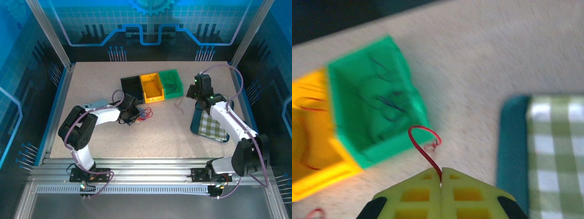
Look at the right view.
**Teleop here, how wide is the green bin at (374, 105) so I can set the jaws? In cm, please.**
About 11.8 cm.

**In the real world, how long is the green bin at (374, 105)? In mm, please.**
About 181 mm.

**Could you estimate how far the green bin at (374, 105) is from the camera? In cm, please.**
About 33.4 cm.

